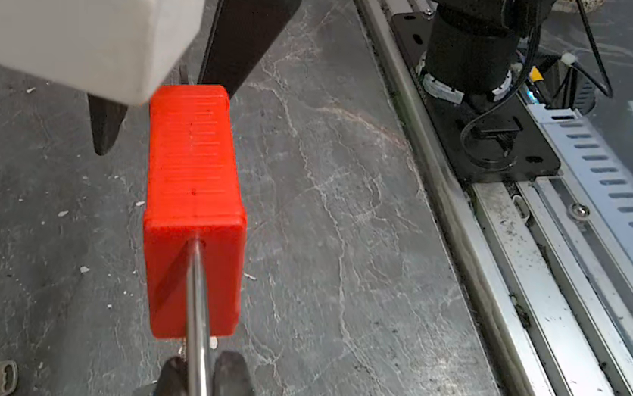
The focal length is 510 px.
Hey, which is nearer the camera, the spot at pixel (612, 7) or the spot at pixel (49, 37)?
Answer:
The spot at pixel (49, 37).
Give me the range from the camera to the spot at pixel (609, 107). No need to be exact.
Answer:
Approximately 453mm.
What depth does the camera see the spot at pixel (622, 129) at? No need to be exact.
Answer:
Approximately 439mm.
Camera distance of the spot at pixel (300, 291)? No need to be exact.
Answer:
Approximately 332mm.
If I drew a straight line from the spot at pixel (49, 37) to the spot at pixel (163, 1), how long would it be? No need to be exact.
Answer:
Approximately 18mm.
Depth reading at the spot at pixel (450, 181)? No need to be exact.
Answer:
Approximately 396mm.
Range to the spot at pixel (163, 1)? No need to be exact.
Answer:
Approximately 64mm.
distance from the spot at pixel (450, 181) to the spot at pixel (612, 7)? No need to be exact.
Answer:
Approximately 290mm.
